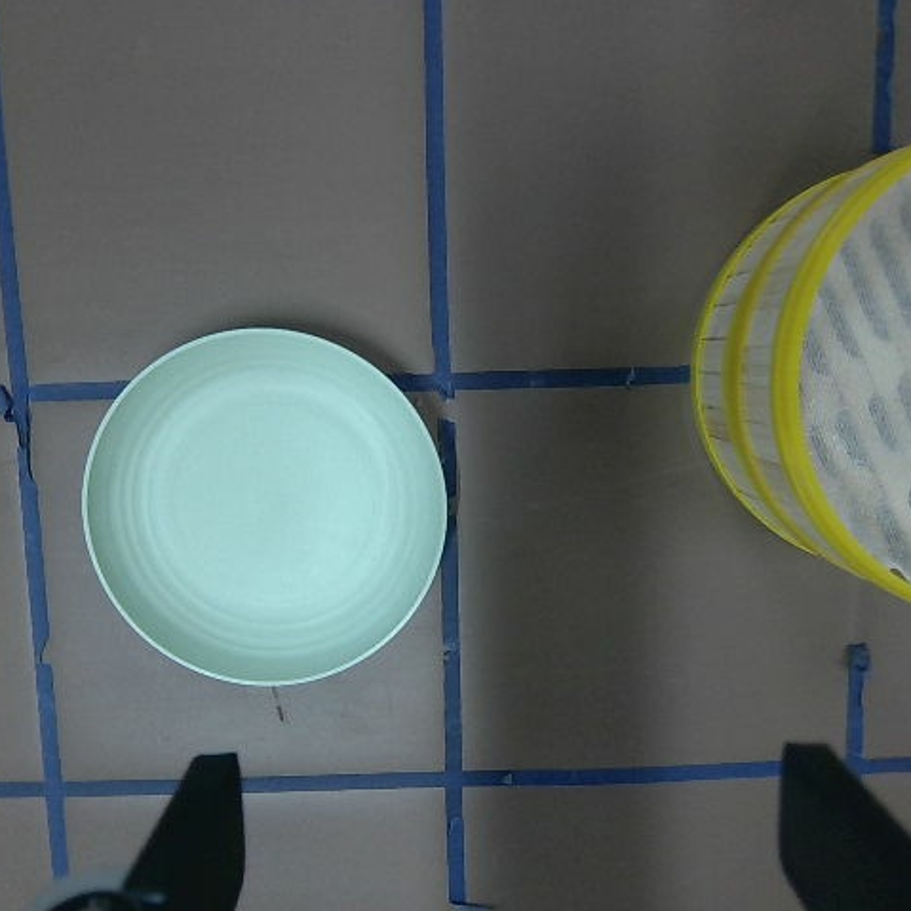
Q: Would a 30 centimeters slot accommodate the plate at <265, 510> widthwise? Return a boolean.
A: True
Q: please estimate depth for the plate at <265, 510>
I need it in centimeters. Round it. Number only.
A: 50
